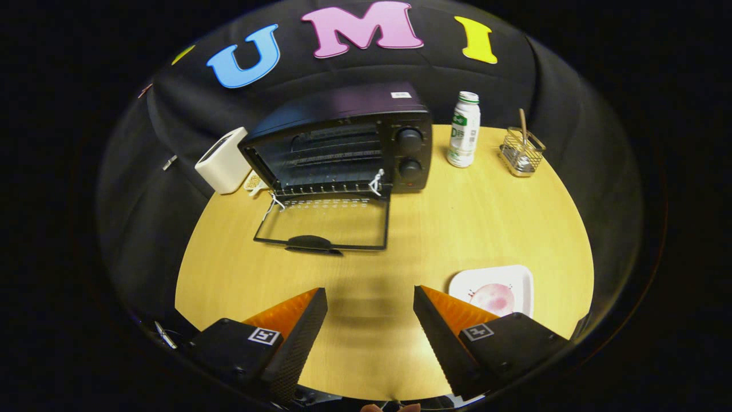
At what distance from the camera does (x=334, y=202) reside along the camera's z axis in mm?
385

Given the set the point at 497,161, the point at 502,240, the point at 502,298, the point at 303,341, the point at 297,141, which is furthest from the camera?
the point at 297,141

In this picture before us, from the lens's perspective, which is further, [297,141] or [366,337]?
[297,141]

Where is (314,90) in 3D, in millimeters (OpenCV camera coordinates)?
(-197, -490, 492)

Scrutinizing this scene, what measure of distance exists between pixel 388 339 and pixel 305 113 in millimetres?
440

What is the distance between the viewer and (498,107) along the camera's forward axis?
506 mm

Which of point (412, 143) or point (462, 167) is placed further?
point (462, 167)

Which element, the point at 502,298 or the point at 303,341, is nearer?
the point at 303,341

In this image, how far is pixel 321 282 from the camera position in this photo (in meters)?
0.29

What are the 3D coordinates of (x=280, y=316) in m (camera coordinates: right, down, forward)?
(-0.057, 0.074, 0.090)

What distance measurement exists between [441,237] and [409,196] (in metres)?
0.11

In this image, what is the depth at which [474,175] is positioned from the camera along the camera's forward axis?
0.37 m

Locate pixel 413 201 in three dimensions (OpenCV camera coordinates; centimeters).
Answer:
(8.2, -2.6, 35.6)

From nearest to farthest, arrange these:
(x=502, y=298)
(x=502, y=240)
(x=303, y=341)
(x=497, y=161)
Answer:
(x=303, y=341) → (x=502, y=298) → (x=502, y=240) → (x=497, y=161)

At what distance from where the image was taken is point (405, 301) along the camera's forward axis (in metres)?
0.25

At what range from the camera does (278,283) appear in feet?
0.99

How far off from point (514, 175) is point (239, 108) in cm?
96.4

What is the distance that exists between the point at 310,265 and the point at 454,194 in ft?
1.04

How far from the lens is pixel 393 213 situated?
1.140ft

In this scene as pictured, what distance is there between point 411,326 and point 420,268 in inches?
4.27

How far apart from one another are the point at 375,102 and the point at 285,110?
20.4 cm

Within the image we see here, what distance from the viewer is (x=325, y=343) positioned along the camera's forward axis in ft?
0.75

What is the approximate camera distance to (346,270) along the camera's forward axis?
0.30 metres
